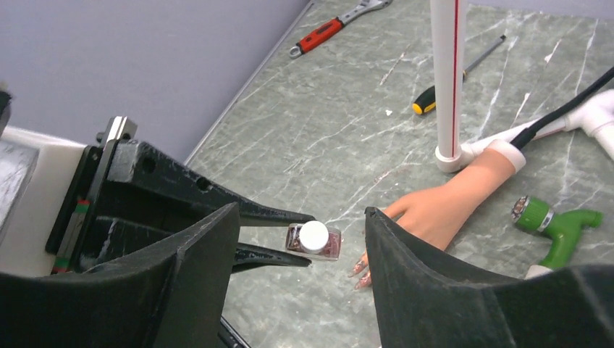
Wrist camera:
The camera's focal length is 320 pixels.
First claim: the green fitting is closer to the camera than the small bottle located at (312, 239). Second claim: the small bottle located at (312, 239) is closer to the camera than the green fitting. Which should be rejected, the second claim or the first claim?
The first claim

Which side edge of the image, right or left, would the green fitting reach if pushed sideways along the longest route out?
Left

To close the horizontal gap between the green fitting and the gripper by moving only the green fitting, should it be shifted right or left?
Left

